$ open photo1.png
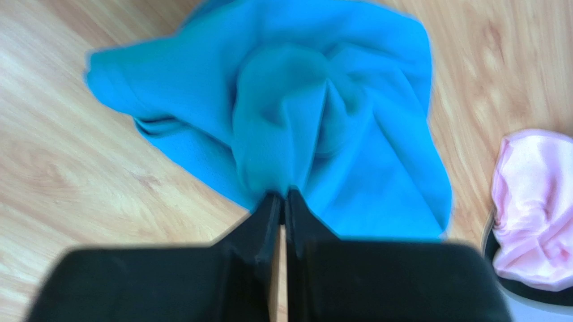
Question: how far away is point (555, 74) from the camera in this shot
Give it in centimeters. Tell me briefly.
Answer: Close to 36.4 cm.

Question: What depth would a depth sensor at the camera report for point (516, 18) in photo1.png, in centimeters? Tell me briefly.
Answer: Its depth is about 31.0 cm.

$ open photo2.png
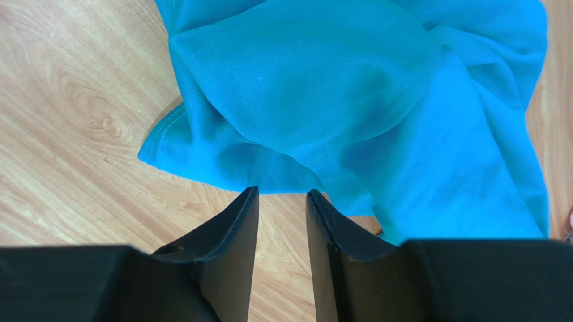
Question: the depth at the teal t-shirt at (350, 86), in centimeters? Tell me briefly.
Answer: Roughly 15.9 cm.

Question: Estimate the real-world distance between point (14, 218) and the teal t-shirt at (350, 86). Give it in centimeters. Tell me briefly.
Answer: They're about 25.0 cm apart.

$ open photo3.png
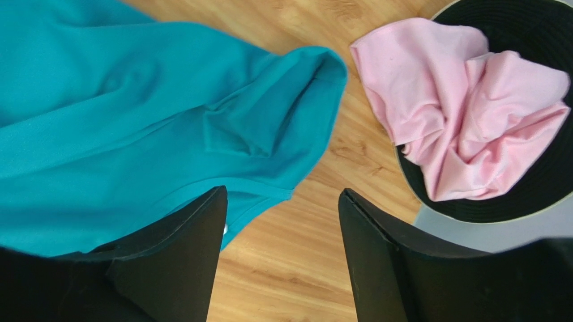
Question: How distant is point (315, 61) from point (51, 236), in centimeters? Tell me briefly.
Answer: It comes to 28.0 cm.

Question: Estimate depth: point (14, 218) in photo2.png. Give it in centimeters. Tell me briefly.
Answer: It's roughly 20.7 cm from the lens.

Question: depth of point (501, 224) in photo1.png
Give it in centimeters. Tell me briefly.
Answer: Roughly 42.1 cm from the viewpoint.

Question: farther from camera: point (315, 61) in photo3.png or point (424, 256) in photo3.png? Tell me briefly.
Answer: Point (315, 61) in photo3.png is farther.

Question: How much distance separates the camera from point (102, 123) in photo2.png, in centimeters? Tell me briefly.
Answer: 19.3 cm.

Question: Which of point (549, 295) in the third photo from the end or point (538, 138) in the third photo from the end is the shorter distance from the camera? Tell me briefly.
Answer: Point (538, 138) in the third photo from the end, it seems.

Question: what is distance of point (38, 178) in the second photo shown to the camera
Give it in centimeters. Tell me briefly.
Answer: I'd estimate 19.9 cm.

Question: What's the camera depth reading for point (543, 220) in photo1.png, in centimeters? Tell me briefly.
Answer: Its depth is about 39.9 cm.

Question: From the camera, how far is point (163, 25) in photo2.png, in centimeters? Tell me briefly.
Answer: It's roughly 17.7 cm from the lens.

